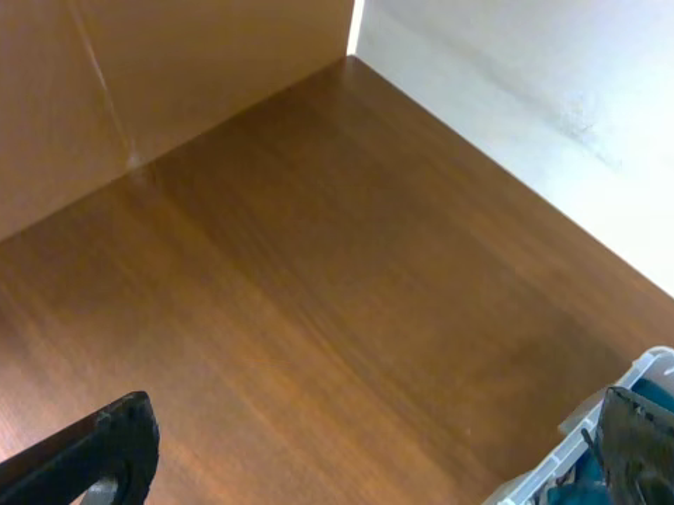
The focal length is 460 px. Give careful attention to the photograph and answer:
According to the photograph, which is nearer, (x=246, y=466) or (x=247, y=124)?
(x=246, y=466)

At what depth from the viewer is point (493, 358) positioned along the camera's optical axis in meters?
0.551

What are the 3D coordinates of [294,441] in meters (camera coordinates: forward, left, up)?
(0.486, 0.044, -0.199)

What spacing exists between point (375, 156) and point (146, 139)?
318 millimetres

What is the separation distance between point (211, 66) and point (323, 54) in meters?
0.225

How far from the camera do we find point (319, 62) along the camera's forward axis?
77.3 cm

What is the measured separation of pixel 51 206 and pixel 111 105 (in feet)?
0.487

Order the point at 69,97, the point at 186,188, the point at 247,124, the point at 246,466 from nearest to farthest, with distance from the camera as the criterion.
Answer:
the point at 246,466 → the point at 69,97 → the point at 186,188 → the point at 247,124

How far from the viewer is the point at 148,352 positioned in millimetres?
520

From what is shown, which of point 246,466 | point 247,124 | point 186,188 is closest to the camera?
point 246,466

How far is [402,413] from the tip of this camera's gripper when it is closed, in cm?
44.5

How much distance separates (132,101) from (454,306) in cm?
47.0

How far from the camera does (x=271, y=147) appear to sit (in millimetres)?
688

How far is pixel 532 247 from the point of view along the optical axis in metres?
0.644

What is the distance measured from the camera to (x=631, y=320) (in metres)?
0.596

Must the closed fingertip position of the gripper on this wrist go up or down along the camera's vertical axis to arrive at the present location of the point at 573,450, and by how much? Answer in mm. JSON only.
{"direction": "down", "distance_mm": 142}

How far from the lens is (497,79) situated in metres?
0.640

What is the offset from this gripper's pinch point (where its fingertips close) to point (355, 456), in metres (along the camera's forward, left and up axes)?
(0.388, -0.012, -0.183)

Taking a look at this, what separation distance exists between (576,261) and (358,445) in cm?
41.0

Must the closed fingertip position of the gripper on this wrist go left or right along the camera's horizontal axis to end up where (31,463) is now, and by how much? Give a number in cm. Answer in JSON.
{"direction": "left", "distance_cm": 5.2}

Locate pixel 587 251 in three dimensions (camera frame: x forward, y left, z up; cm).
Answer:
(65.0, -37.7, 0.1)

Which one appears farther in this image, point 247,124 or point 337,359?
point 247,124

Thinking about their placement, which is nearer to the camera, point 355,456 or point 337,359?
point 355,456

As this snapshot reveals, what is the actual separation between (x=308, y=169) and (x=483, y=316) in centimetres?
32.5

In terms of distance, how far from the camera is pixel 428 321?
569 millimetres

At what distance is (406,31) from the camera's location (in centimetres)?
71.0

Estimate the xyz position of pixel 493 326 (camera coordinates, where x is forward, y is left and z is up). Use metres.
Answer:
(0.574, -0.203, -0.096)
